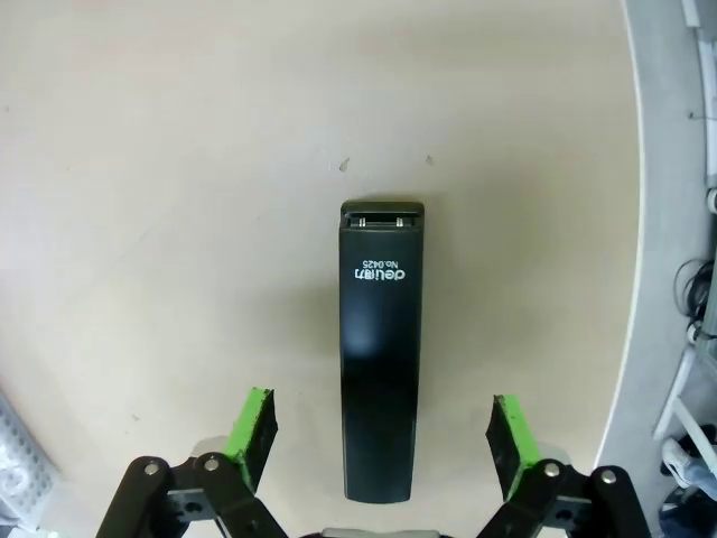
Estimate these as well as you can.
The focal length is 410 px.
Work out how far point [683, 191] is from the camera's viewpoint. Measure in cm. Approx. 75.7 cm
What depth does the camera see point [188, 350] at? Measure in cm. Approx. 21.2 cm
How far apart are point [279, 250] and point [43, 315] in real space, point to point? Measure in cm. Approx. 19.6 cm
How far from the camera would you say the stapler seen at [380, 382] is? Measure in cm. Approx. 15.5 cm
Along the viewing direction, how far away is point [362, 322]? Measure in cm. Approx. 14.7 cm
Could you figure out which of point [193, 330] and point [279, 250] is farther away? Point [193, 330]
If you measured straight from the stapler seen at [380, 382] to point [188, 350] with a ruler, what would you get? Measure in cm. Approx. 11.6 cm
